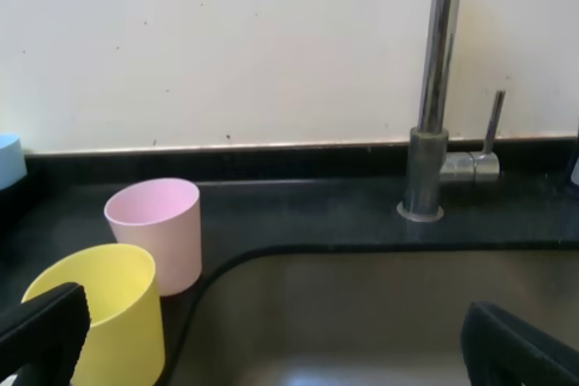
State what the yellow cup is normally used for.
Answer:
Holding drinks
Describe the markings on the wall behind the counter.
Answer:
The pale wall has small dark specks scattered across it.
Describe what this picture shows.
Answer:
A yellow cup and a pink cup stand beside a sink with a metal faucet on a black counter, with dark gripper fingers at the lower edges of the view.
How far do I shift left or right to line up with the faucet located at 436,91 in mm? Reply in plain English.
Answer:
The TCP must translate sideways to align with the faucet located at 436,91, by 145 millimetres right.
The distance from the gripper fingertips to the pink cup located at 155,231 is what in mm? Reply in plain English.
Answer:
From the end effector fingertips to the pink cup located at 155,231 it is 209 millimetres.
